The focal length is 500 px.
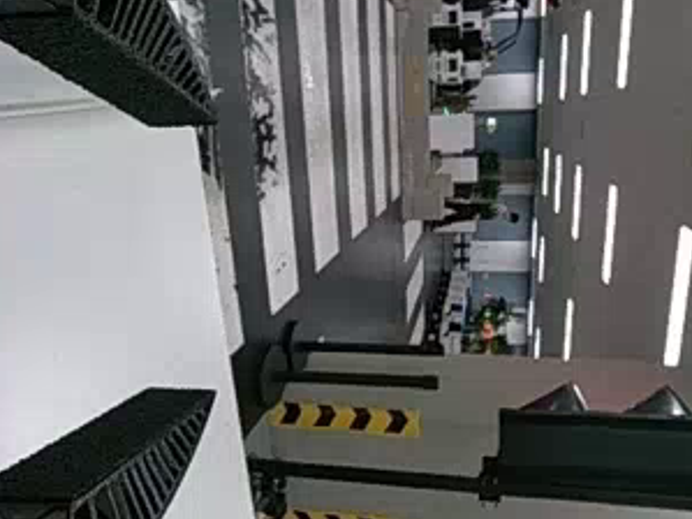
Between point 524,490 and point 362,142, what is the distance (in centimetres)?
346.3

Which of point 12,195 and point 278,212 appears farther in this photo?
point 278,212

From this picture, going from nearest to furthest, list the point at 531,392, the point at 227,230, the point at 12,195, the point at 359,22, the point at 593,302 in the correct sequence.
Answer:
the point at 12,195, the point at 227,230, the point at 531,392, the point at 359,22, the point at 593,302

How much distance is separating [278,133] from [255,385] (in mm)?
1336

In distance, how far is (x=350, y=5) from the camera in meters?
4.086

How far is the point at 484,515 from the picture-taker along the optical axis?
99.82 inches

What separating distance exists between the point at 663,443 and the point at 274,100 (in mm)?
2326

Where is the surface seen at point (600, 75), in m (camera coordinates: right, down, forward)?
(3.575, -2.595, 6.685)

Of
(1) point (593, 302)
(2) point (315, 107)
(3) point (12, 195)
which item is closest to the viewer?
(3) point (12, 195)

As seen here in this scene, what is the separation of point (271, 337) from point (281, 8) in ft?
5.845

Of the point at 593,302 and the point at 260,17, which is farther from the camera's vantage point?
the point at 593,302

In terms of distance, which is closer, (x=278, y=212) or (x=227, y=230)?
(x=227, y=230)

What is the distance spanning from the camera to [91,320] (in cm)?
49.4

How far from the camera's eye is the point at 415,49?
6978mm

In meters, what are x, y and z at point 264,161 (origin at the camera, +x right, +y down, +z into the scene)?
(-0.405, -0.503, 2.610)

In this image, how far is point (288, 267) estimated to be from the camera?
9.602 ft

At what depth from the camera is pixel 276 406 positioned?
2723 millimetres

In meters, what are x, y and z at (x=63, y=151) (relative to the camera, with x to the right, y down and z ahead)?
(-0.243, -0.094, 0.459)

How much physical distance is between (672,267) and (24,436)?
15.404 ft

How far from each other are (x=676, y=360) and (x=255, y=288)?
136.91 inches

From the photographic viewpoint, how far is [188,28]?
1.934 m

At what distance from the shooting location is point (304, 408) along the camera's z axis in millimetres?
2672

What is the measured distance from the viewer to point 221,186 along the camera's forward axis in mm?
2199
